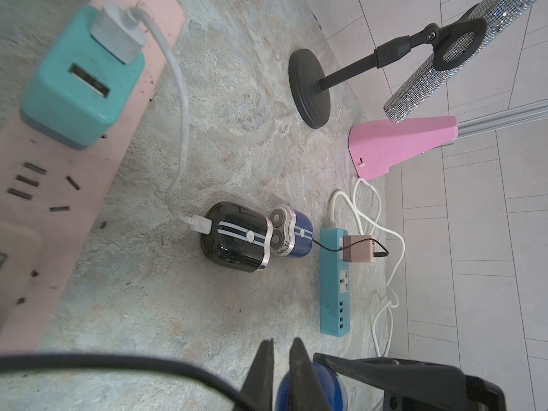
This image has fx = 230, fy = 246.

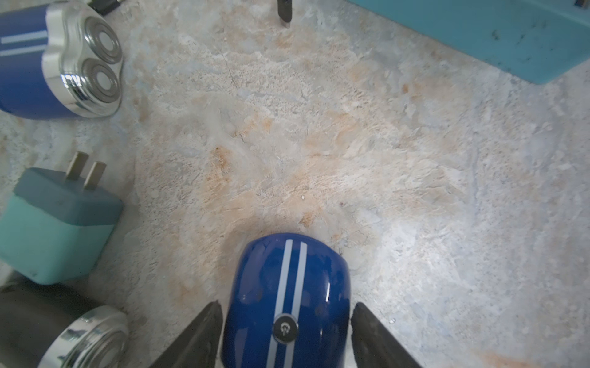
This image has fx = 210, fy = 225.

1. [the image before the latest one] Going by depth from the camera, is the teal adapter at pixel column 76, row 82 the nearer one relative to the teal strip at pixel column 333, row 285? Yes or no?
Yes
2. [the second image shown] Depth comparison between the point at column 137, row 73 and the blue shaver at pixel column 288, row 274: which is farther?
The point at column 137, row 73
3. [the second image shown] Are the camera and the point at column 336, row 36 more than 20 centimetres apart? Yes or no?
No
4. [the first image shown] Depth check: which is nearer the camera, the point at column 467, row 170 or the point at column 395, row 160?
The point at column 395, row 160
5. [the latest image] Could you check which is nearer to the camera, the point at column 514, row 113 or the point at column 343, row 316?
The point at column 343, row 316
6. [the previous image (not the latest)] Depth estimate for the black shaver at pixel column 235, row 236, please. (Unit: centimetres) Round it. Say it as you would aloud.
Twenty centimetres
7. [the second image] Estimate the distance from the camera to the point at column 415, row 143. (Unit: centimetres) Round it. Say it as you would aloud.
Eleven centimetres
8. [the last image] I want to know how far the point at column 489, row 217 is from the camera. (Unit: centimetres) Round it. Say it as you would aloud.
Eleven centimetres
